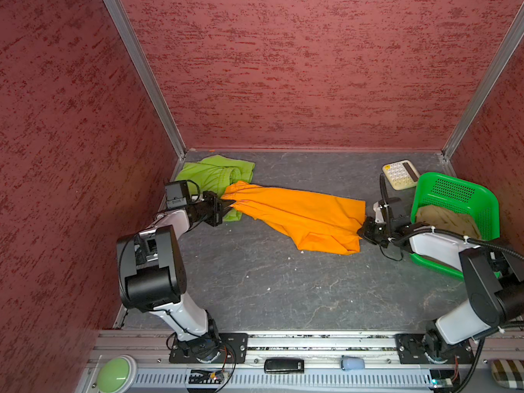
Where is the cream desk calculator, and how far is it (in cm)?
(401, 175), 113.9 cm
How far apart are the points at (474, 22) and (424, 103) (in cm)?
30.1
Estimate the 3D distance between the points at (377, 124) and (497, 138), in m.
0.426
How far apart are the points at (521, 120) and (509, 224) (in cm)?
33.5
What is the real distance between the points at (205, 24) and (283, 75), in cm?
28.9
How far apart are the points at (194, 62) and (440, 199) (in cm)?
103.8
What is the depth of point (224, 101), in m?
1.081
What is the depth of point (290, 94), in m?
1.057
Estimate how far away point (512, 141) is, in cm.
90.9
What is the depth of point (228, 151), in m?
1.252
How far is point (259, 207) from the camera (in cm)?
93.2
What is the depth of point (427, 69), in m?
0.990
